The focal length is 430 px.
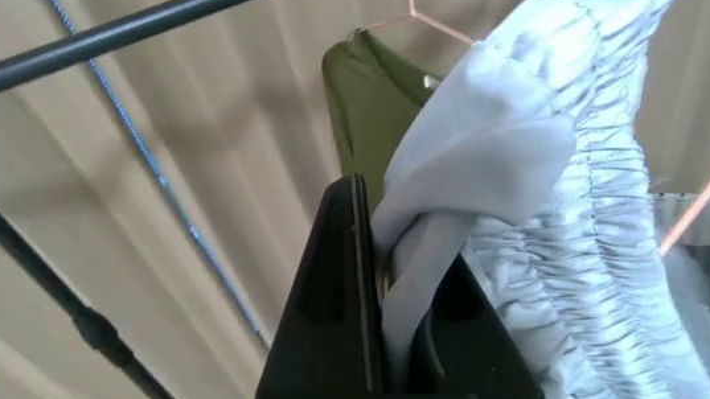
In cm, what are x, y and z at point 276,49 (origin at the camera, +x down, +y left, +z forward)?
(-20.9, 10.9, 59.8)

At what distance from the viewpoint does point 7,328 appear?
726mm

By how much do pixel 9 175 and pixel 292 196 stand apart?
420 millimetres

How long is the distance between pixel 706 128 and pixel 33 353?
160.9 centimetres

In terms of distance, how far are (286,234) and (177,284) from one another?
0.750 ft

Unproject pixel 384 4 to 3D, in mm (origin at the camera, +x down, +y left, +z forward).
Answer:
(-283, -42, 628)

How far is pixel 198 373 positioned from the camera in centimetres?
96.1

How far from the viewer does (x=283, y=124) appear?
0.673 metres

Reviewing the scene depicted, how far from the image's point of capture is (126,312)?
2.582ft

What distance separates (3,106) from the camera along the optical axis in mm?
525

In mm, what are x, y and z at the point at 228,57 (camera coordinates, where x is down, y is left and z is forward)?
(-193, 172, 578)

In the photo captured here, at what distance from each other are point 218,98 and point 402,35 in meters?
0.295

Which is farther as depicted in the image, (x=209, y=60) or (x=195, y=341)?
(x=195, y=341)

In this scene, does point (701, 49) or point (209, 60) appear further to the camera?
point (701, 49)

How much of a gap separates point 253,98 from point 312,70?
0.327 ft

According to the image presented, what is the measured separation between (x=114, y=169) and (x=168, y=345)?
17.07 inches

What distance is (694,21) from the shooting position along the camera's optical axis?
2.826ft

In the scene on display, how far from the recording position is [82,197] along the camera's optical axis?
0.635m

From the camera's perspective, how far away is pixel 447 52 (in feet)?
2.331

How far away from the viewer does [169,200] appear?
70.0 cm

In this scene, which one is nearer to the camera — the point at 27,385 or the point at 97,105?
the point at 97,105
